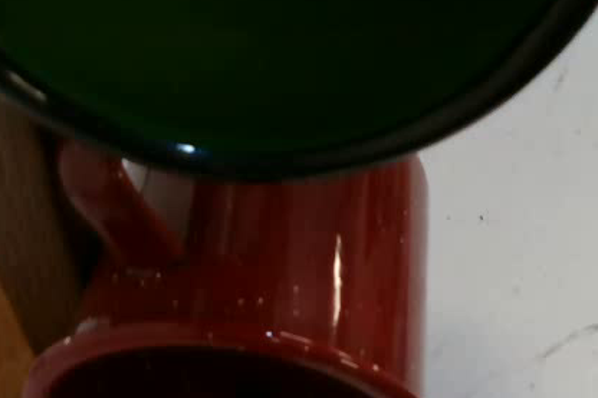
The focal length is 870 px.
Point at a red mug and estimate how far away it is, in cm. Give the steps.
Location: (286, 290)
Opposite edges: (77, 325), (423, 340)
Apparent size = sqrt((423 - 77)**2 + (340 - 325)**2) = 346 px
Real size ~ 7.8 cm
Distance from the camera = focal length * real size / apparent size = 870 * 7.8 / 346 = 19.6 cm
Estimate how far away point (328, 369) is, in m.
0.177
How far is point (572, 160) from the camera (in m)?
0.371
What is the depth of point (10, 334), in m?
0.300
